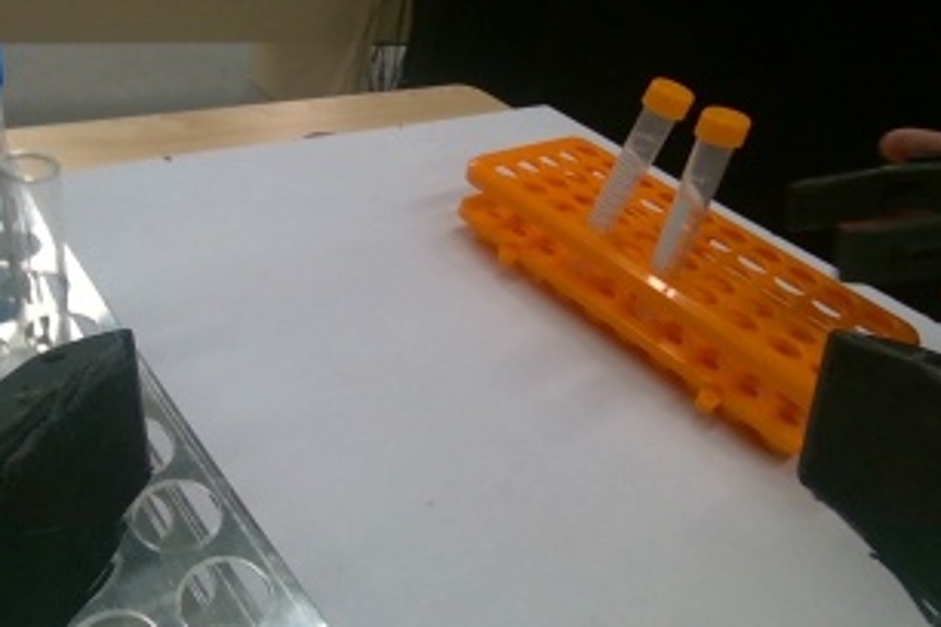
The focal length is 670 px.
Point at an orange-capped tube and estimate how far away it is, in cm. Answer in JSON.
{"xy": [668, 99], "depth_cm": 30.8}
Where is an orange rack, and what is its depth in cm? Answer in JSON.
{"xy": [730, 321], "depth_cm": 32.9}
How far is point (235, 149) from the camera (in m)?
0.449
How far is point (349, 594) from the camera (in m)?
0.224
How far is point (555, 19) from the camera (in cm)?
132.4
